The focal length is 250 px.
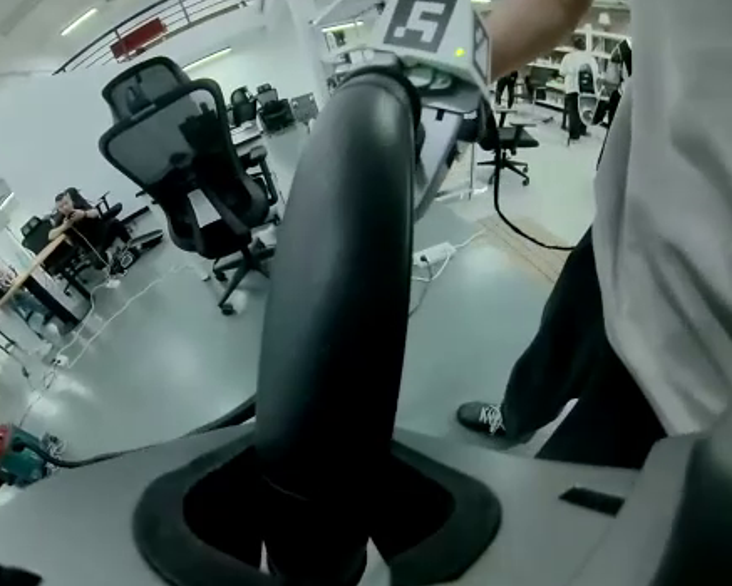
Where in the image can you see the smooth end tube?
(337, 293)

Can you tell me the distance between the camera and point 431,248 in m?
1.389

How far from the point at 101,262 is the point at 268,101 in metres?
5.037

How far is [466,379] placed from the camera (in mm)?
940

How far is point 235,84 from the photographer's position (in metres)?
4.464

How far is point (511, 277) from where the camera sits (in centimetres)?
122.9

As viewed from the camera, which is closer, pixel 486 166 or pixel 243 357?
pixel 243 357

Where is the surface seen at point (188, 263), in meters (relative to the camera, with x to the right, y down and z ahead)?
(-1.503, -0.265, 1.819)

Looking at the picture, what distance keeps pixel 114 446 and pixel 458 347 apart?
1.773 m

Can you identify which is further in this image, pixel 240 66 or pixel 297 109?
pixel 297 109

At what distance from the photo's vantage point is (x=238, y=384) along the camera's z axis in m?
1.011

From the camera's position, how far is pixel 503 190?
234.9 centimetres

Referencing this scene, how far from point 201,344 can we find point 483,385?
4.519 feet

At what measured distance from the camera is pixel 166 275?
177.2 centimetres

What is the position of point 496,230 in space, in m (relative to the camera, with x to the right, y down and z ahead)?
(0.877, -0.412, 1.641)

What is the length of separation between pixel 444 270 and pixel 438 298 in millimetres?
192

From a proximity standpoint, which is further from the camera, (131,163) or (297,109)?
(297,109)

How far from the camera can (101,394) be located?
3.296ft
